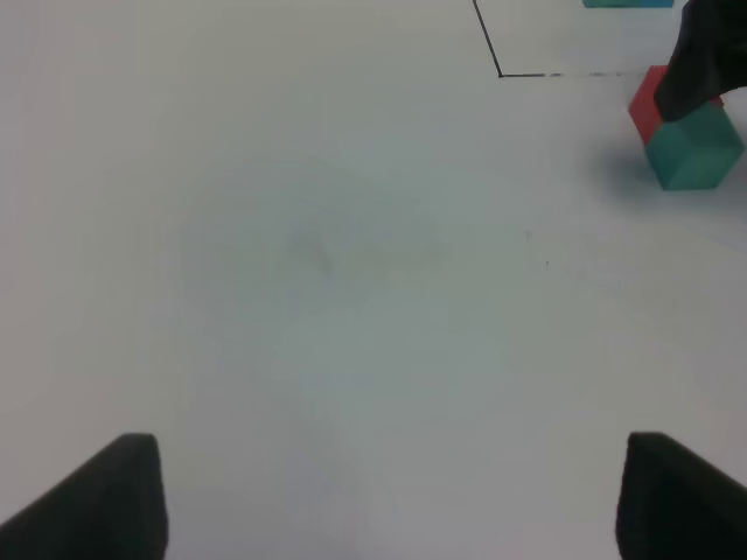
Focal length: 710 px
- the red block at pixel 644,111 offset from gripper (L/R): 7.3 inches to the right
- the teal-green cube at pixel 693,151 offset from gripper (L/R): 7.8 inches to the right
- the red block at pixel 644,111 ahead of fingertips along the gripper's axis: 16.0 inches
